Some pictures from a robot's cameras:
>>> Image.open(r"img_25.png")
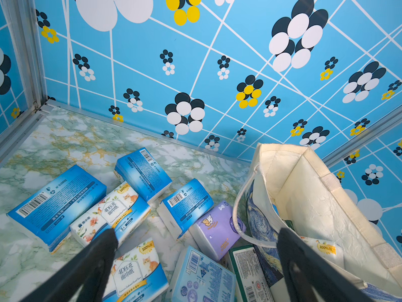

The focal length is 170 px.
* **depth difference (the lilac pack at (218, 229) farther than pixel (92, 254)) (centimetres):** 38.7
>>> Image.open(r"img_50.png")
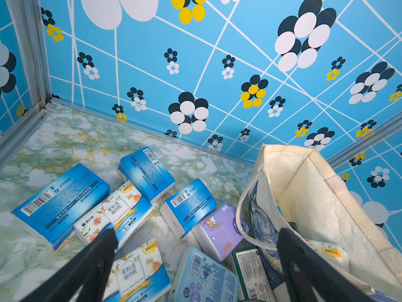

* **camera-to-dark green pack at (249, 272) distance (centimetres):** 44.4
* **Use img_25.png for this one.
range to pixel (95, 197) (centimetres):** 36.3
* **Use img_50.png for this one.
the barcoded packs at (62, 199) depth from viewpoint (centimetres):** 32.4
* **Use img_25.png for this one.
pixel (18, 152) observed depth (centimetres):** 39.5
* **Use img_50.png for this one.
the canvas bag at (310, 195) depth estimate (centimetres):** 52.9
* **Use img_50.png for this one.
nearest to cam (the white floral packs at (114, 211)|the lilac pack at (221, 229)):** white floral packs
